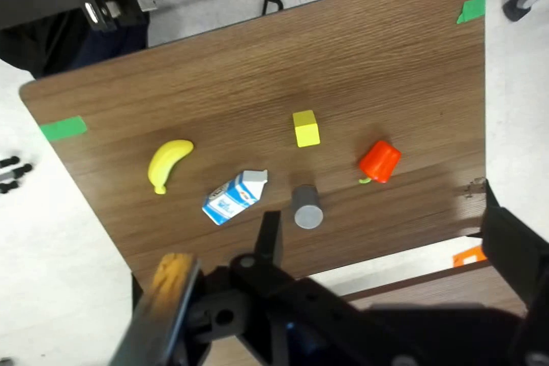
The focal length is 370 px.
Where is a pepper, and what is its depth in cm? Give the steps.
Pixel: (377, 163)
Edge pixels: (369, 177), (392, 146)
Size in pixels = sqrt((392 - 369)**2 + (177 - 146)**2) = 39 px
True size ~ 5.8 cm
Depth = focal length * true size / size in pixels = 370 * 5.8 / 39 = 55.0 cm
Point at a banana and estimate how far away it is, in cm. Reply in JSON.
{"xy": [176, 149], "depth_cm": 52.5}
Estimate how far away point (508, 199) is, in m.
1.538
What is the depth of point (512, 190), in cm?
152.0
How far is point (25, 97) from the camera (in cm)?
48.9
